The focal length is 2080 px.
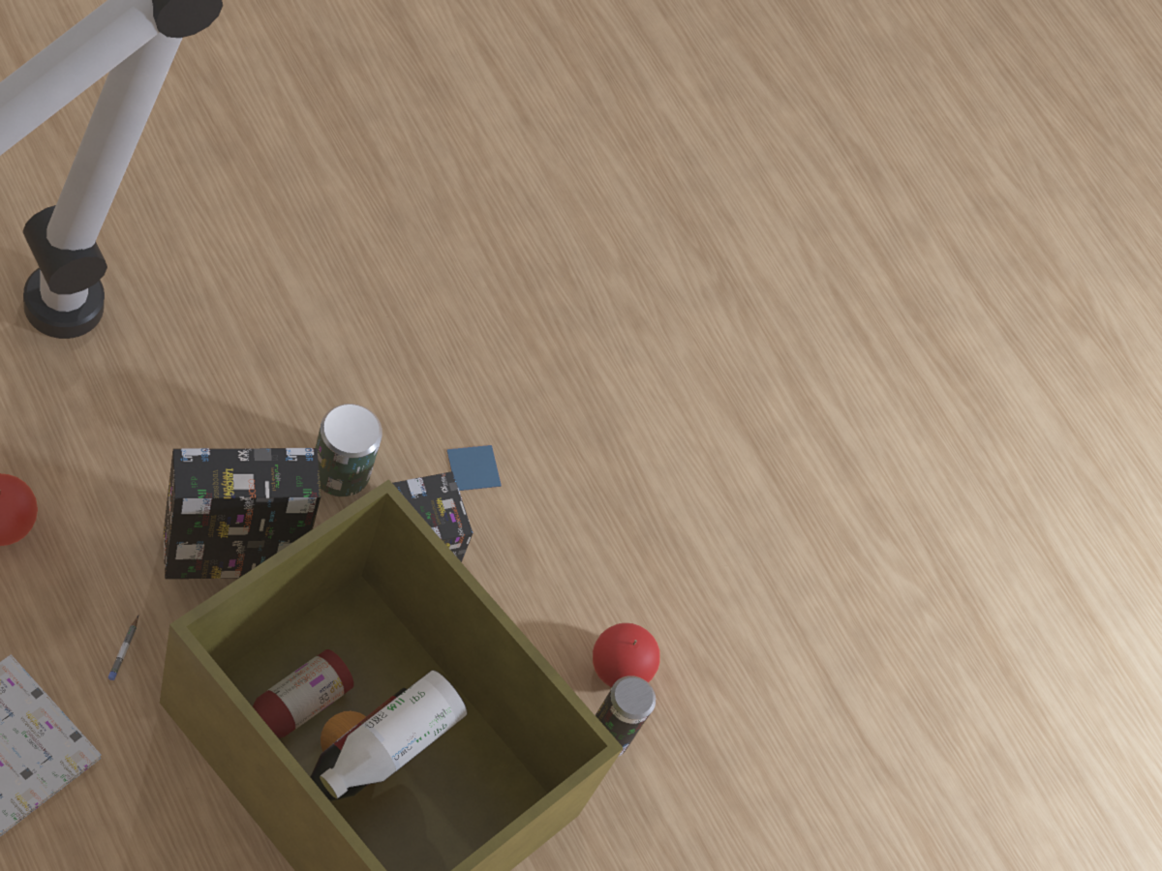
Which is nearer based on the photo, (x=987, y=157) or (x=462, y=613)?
(x=462, y=613)

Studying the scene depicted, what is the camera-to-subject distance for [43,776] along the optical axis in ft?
7.53

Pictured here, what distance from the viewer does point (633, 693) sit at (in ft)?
7.77

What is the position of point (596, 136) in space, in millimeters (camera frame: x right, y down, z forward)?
(21, -419, 2925)

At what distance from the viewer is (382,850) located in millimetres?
2349

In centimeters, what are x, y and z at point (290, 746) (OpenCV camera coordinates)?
(-33.2, 35.6, 238.5)

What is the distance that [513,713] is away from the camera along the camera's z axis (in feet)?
7.81

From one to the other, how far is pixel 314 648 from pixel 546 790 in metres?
0.32

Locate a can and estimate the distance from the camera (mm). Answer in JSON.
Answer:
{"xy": [347, 449], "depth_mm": 2467}

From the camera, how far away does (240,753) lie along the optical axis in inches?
88.26

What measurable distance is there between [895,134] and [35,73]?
4.527 ft

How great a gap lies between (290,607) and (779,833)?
636 mm

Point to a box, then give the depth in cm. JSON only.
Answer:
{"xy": [236, 508], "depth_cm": 231.7}

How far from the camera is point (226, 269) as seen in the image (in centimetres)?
268.2

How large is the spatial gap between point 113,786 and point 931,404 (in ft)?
3.93

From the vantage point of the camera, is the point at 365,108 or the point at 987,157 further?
the point at 987,157

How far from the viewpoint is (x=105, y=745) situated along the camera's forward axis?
92.13 inches

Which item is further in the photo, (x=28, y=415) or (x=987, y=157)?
(x=987, y=157)

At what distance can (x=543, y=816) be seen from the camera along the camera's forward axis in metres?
2.21
